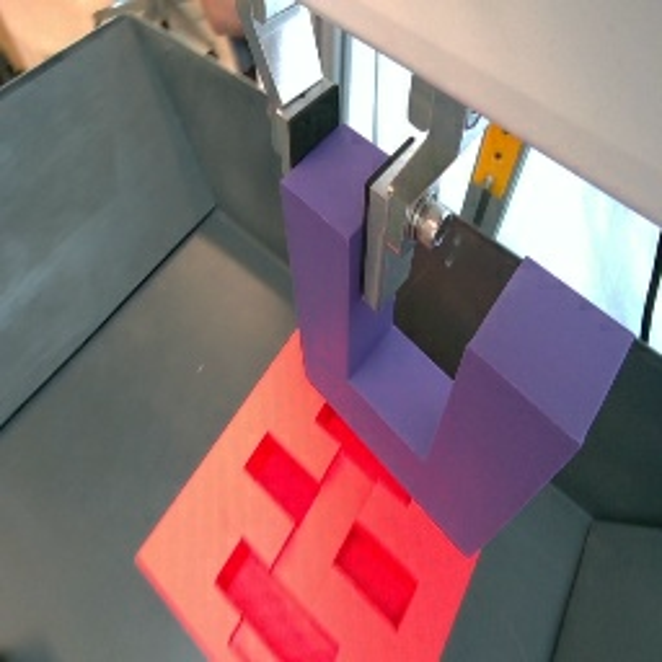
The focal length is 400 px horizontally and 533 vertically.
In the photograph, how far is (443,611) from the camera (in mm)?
319

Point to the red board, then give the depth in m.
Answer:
[182, 518], 0.348 m

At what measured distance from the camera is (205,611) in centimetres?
31.8

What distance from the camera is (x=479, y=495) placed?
14.3 cm

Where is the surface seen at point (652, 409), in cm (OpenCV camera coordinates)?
(26.8, 4.8, 32.5)

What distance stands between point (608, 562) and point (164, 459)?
0.436 metres

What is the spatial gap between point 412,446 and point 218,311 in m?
0.378

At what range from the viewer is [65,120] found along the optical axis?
472mm

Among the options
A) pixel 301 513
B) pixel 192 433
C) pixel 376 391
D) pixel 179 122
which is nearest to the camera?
pixel 376 391

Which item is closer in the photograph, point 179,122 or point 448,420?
point 448,420

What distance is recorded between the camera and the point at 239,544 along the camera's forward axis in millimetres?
345

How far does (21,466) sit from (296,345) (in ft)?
0.995

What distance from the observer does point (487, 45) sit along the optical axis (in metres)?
0.068

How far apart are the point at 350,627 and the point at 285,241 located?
0.334m

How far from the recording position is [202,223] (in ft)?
1.843

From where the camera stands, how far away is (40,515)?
1.309 feet

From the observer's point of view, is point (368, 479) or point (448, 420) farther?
point (368, 479)

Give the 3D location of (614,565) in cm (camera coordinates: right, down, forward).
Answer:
(26.1, 15.8, 35.9)
